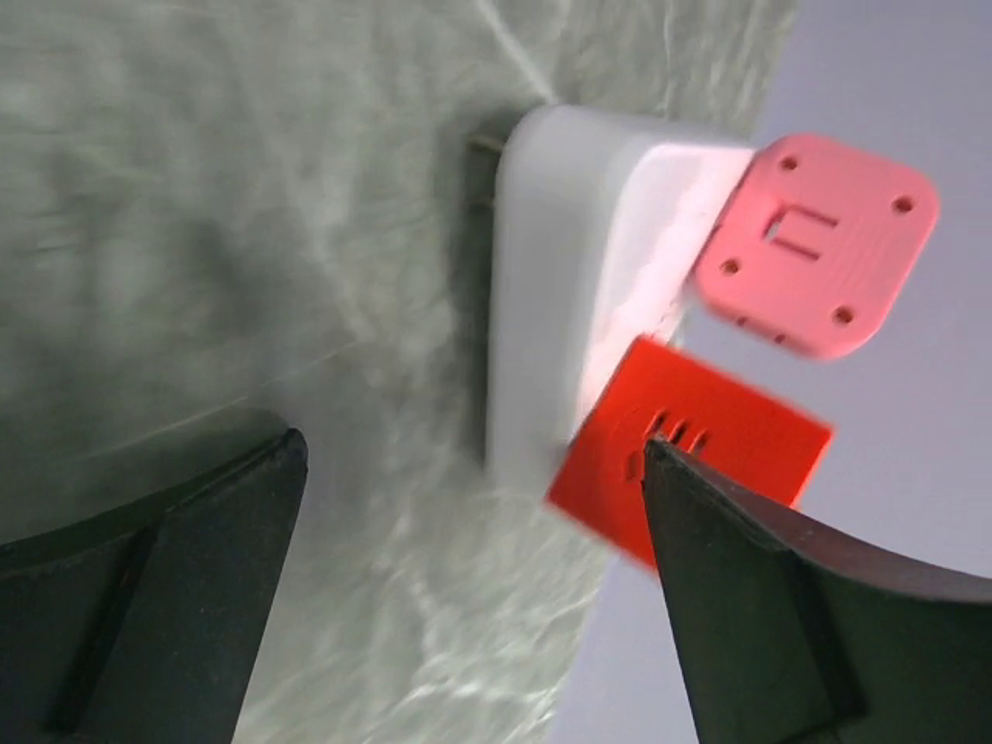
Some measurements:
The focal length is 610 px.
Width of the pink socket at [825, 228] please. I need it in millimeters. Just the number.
55

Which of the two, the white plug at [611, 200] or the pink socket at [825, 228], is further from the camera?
pink socket

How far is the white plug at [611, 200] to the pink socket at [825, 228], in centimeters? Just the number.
9.3

